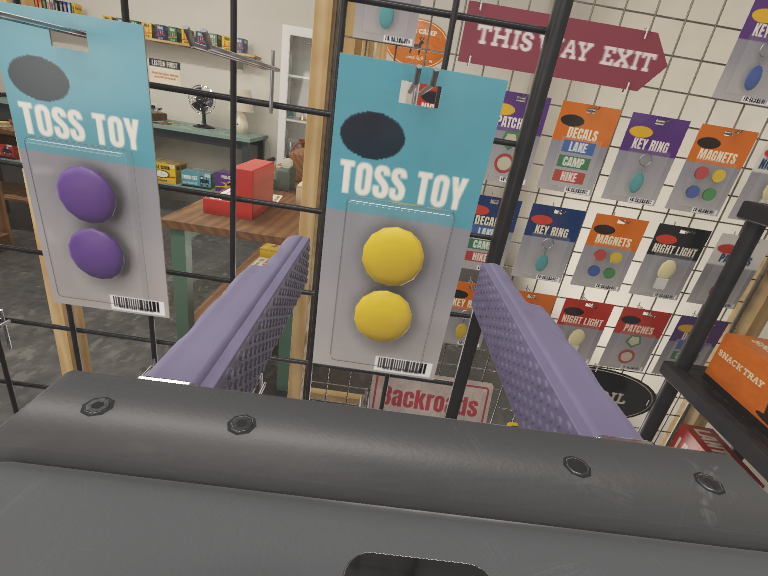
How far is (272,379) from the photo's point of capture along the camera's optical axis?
211.3 cm

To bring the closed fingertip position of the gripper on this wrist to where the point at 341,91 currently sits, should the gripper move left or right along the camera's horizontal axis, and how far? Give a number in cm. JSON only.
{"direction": "left", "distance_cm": 2.8}

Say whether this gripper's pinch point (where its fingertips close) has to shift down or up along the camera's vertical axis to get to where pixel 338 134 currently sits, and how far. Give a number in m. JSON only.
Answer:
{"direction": "up", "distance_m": 0.079}

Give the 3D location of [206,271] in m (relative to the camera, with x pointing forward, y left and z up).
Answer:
(3.175, 1.365, 0.127)

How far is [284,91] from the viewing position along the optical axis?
3992 mm

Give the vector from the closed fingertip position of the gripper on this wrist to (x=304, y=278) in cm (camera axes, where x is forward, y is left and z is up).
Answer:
(-1.1, 4.3, -0.4)

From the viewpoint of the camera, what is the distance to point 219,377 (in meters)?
0.097

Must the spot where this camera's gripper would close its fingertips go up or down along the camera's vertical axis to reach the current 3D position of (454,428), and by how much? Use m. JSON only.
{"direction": "down", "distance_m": 0.034}

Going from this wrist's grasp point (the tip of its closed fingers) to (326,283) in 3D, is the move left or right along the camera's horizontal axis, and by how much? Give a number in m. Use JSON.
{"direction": "left", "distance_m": 0.043}

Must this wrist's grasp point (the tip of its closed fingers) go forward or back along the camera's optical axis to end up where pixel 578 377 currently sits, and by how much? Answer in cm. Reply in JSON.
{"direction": "back", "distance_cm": 8.9}

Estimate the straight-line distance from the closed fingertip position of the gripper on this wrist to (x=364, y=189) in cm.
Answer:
6.5

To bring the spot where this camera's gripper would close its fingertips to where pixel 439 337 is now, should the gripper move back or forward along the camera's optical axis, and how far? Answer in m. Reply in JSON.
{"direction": "forward", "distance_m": 0.081}

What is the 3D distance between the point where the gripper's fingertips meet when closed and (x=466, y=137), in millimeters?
90

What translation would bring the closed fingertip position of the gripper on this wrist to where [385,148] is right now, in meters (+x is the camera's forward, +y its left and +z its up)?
(0.028, 0.004, 0.072)

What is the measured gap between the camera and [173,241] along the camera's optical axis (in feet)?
5.744

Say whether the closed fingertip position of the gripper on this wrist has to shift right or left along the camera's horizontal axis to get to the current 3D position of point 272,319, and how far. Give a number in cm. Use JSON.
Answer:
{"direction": "left", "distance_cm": 4.3}

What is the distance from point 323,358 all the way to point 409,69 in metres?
0.195

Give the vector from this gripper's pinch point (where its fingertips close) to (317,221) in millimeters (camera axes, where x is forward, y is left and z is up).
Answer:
(1021, 203, 190)

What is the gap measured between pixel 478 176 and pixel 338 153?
0.082 m

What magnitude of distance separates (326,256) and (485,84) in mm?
135
